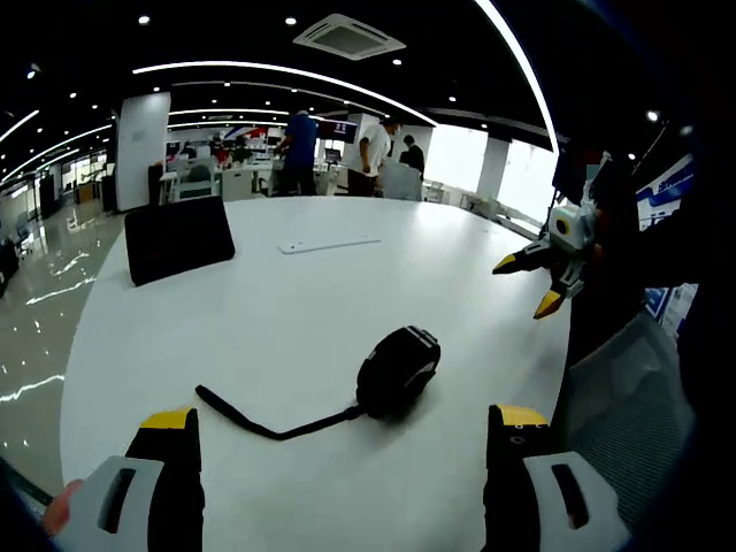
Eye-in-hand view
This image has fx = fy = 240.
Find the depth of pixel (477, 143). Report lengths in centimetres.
452.7 centimeters
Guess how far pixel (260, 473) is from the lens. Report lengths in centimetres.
15.7 centimeters
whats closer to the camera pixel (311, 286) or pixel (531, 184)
pixel (311, 286)
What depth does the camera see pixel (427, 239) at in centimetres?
81.1 centimeters
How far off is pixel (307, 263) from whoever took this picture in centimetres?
49.9 centimeters
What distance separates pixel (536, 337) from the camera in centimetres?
40.1 centimeters
